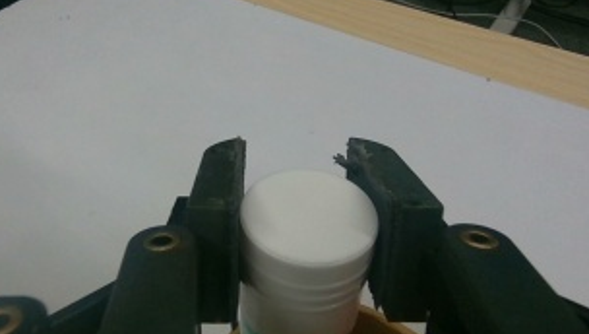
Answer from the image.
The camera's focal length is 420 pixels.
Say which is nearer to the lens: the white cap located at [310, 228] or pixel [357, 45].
The nearer one is the white cap located at [310, 228].

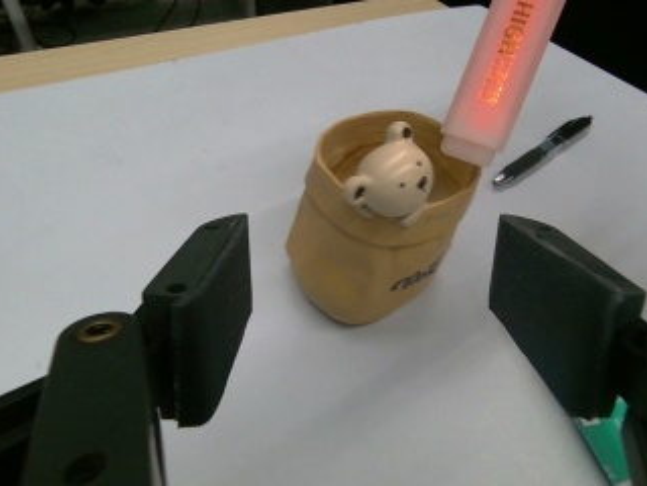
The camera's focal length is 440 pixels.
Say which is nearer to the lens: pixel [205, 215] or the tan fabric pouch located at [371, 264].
The nearer one is the tan fabric pouch located at [371, 264].

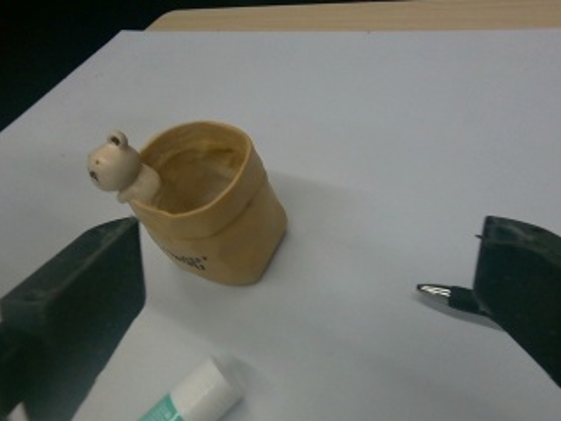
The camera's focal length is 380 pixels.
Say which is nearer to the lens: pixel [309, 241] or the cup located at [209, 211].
The nearer one is the cup located at [209, 211].

